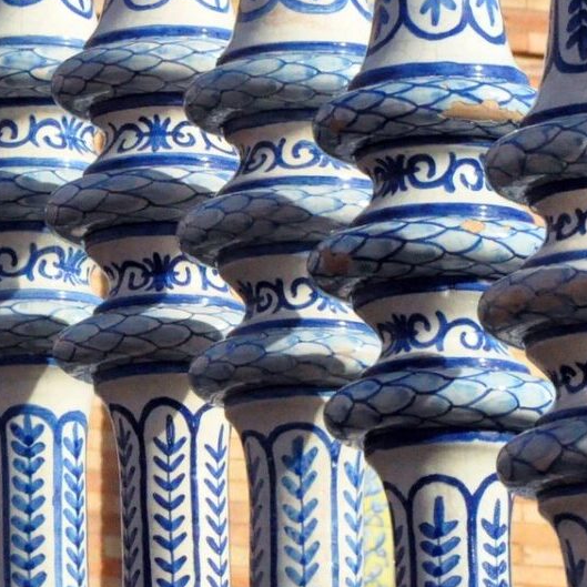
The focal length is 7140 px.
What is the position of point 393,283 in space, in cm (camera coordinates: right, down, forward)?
(8, -1, 606)

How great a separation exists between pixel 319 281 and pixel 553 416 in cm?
45

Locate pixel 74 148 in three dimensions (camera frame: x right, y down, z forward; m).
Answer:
(-0.21, -0.14, 6.91)

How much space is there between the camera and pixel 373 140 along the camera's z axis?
610 centimetres

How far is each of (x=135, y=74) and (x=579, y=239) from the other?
1.00m

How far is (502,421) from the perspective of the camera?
19.9 feet

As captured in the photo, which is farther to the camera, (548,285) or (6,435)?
(6,435)

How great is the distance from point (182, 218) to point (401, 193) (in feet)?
1.65

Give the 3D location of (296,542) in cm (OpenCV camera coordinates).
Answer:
(0, 22, 636)

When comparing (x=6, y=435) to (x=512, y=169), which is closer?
(x=512, y=169)

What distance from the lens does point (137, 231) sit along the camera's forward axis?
21.7ft

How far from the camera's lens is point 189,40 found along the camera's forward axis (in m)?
6.71

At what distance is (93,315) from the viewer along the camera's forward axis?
6.67 m

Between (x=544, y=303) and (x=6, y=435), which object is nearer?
(x=544, y=303)

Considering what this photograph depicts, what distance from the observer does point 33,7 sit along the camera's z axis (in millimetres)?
6938

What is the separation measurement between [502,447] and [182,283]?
0.79 m

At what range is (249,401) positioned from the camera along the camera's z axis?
6.37m

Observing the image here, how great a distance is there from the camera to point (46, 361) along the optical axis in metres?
6.87

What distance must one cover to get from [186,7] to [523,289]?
1.09 metres

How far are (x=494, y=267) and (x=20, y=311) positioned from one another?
861 millimetres

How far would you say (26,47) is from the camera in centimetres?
688
